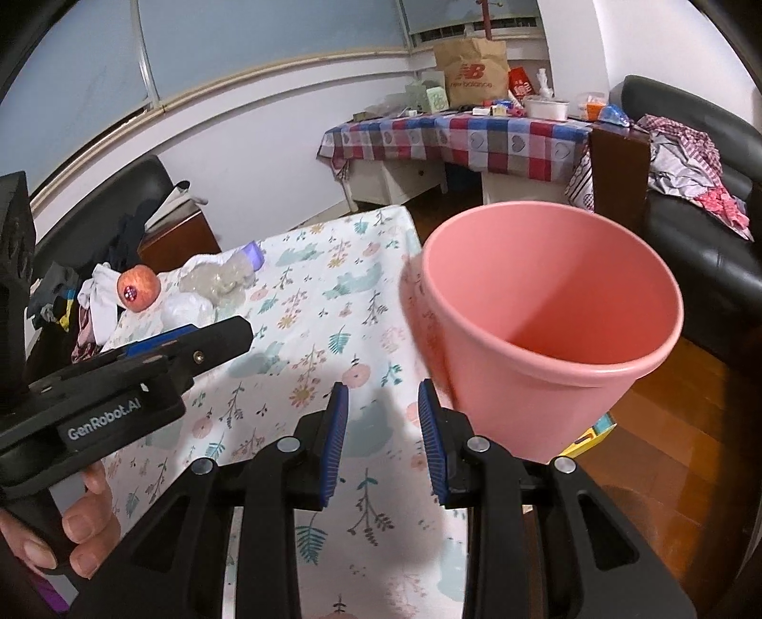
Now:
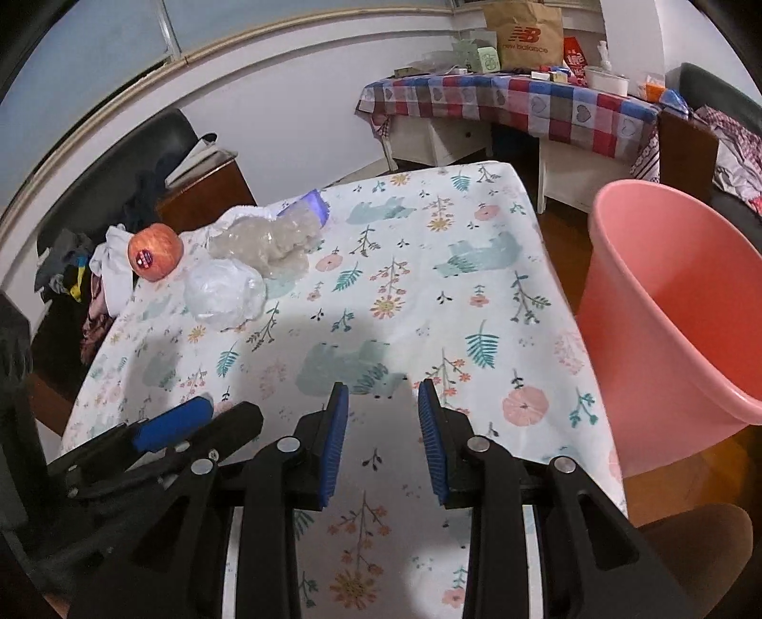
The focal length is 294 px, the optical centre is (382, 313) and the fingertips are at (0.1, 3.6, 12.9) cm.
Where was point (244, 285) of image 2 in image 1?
[199, 309]
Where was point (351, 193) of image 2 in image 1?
[282, 242]
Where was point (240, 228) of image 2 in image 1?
[198, 271]
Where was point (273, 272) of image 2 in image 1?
[221, 302]
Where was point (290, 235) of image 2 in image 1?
[232, 275]
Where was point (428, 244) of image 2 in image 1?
[324, 278]
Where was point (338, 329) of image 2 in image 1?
[256, 337]
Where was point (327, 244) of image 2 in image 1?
[260, 282]
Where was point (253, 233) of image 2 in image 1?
[207, 275]
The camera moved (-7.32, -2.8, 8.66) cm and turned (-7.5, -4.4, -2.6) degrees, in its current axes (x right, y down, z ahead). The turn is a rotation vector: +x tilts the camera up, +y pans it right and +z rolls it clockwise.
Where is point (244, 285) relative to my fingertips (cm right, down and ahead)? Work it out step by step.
Match in image 1: (199, 309)
Lens distortion: significant, but it mostly cancels in the depth
Corrected for the turn = (199, 309) rotated by (7.5, 4.4, 2.6) degrees = (228, 264)
Shift in y = 264 - 285 = -21 px
Pixels from centre = 264 - 313 = -49 px
Depth = (focal length * move down - pixels from centre * move ahead) / shift = (294 * (-2.8) - (-49) * 8.66) / (-21) = (-823.2 - (-424.34)) / (-21) = -398.86 / (-21) = 19.0 cm
Right of the camera: about -9.7 cm
Down from the camera: about -2.0 cm
Offset = (right, down, depth) - fingertips = (-9.7, -2.0, 19.0) - (0.1, 3.6, 12.9) = (-9.8, -5.6, 6.1) cm
Between the fingers? no
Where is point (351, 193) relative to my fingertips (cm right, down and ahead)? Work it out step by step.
Match in image 1: (282, 242)
Lens distortion: too large to triangulate
Depth by eye: about 29.7 cm
Right of the camera: about -3.3 cm
Down from the camera: about -12.9 cm
Offset = (right, down, depth) - fingertips = (-3.3, -12.9, 29.7) - (0.1, 3.6, 12.9) = (-3.4, -16.5, 16.8) cm
Between the fingers? no
